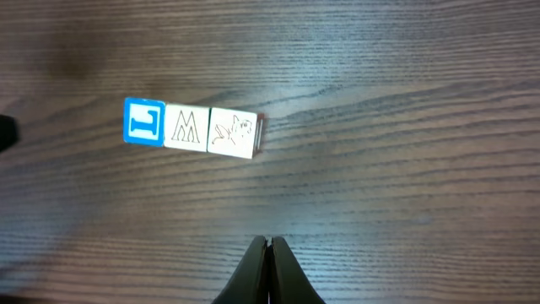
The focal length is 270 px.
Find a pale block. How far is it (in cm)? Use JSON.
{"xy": [186, 117], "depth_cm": 18.0}
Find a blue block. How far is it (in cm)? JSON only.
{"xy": [143, 110], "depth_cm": 18.4}
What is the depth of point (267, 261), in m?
0.084
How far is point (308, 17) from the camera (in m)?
0.190
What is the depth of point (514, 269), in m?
0.193
